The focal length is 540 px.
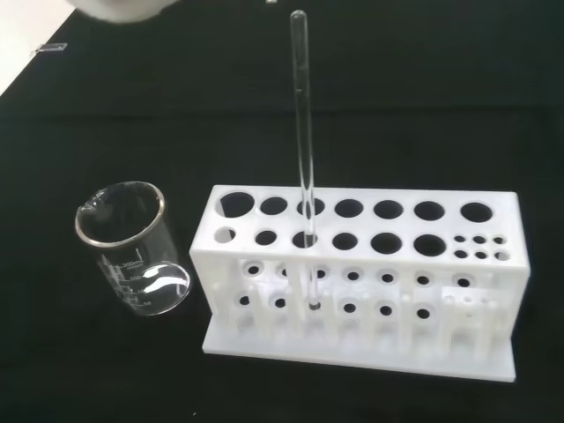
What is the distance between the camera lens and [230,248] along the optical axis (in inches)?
15.10

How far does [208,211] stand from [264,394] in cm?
14.3

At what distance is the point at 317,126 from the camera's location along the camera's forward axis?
0.618 metres

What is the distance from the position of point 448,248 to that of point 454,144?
23.7 cm

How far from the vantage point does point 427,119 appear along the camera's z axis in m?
0.602

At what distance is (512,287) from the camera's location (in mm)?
360

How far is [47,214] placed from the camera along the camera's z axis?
1.867ft

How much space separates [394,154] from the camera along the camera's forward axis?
56.8 cm

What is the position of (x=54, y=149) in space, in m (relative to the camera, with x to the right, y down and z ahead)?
(-0.276, -0.076, 0.651)

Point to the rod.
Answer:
(304, 132)

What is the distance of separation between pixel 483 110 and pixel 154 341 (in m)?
0.424

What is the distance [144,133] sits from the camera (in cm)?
65.1

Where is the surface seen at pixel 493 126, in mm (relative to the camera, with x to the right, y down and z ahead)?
(223, -92, 580)

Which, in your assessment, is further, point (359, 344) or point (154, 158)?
point (154, 158)

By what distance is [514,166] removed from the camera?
0.533 meters

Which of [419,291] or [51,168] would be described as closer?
[419,291]

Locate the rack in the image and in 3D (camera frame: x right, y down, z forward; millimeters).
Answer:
[361, 283], at (64, 60, 450)

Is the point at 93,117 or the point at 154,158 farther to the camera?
the point at 93,117

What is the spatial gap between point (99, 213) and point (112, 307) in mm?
90
